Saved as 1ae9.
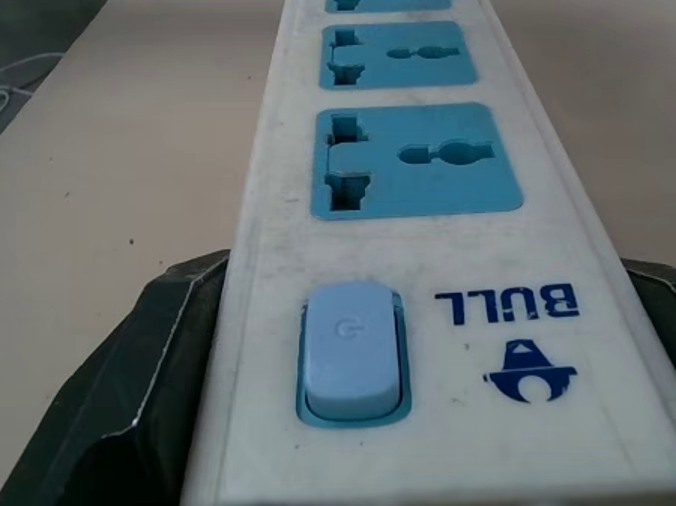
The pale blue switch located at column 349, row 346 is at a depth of 66 mm.
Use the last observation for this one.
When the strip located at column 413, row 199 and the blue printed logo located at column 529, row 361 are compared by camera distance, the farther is the strip.
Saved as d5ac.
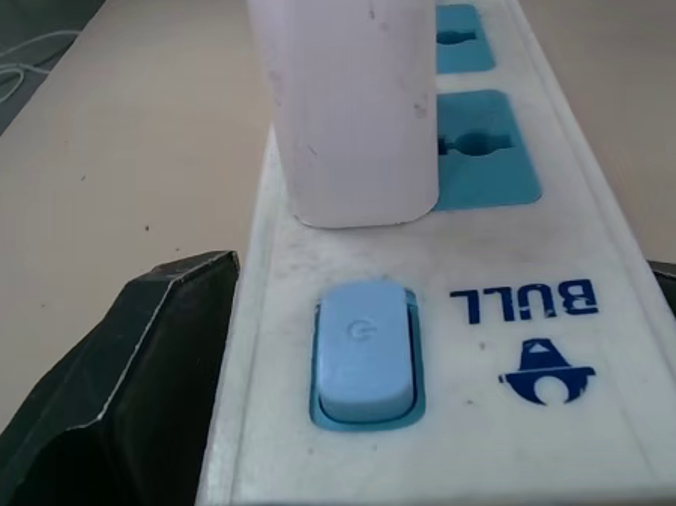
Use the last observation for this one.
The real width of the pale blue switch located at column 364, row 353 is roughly 11 mm.
